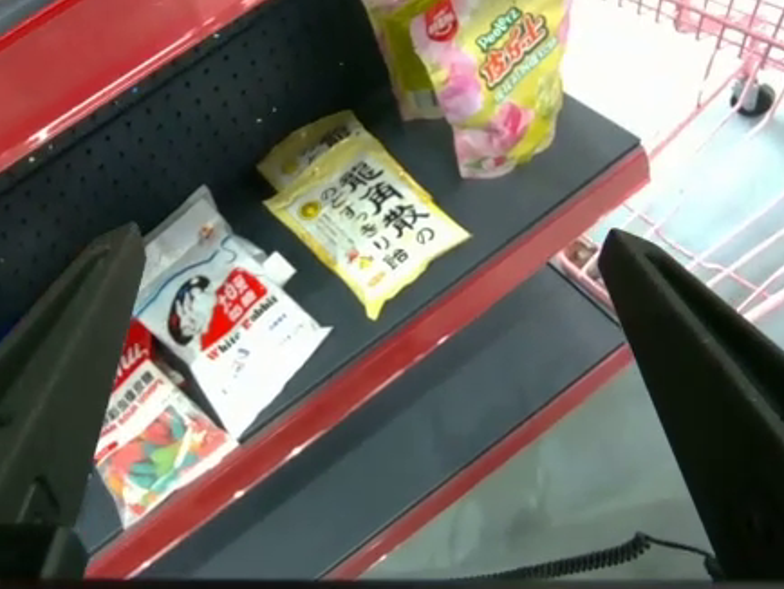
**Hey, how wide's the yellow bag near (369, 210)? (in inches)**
Somewhere near 5.1in.

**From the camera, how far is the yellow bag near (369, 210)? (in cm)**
Estimated at 62.4cm.

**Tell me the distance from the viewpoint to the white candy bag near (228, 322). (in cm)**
Roughly 58.8cm from the viewpoint.

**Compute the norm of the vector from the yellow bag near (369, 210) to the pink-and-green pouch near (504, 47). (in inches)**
It comes to 7.9in.

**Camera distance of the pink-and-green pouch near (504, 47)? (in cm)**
It's 54.4cm away.

